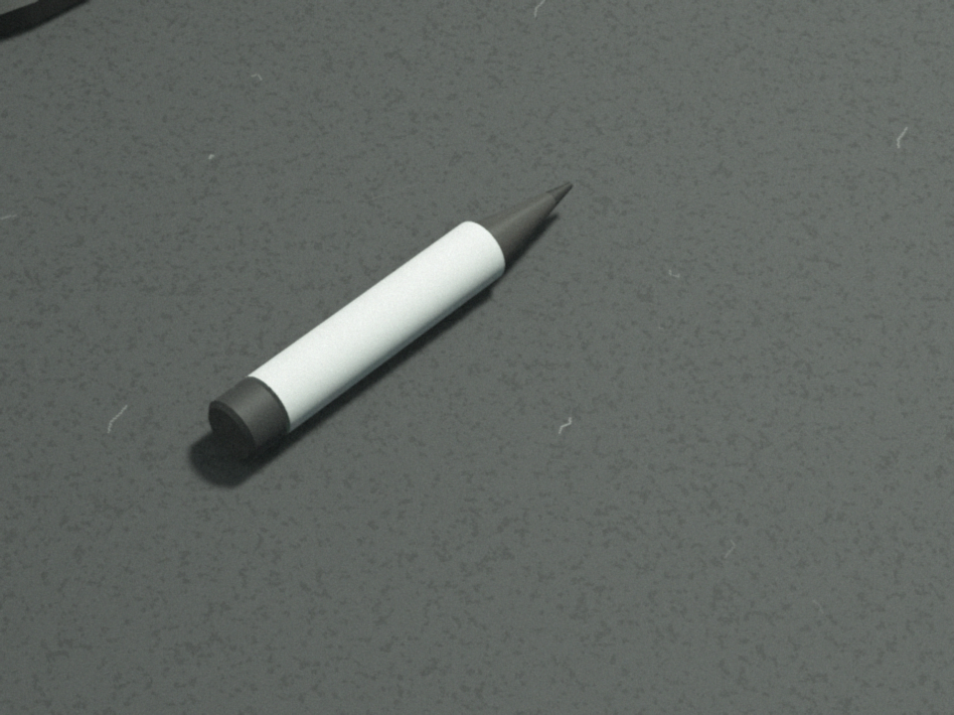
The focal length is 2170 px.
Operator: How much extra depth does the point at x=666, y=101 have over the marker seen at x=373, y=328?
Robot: Around 0.067 m.
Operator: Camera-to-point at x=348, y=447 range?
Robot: Around 0.420 m.
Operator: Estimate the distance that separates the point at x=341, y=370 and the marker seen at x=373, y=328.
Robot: Around 0.011 m.
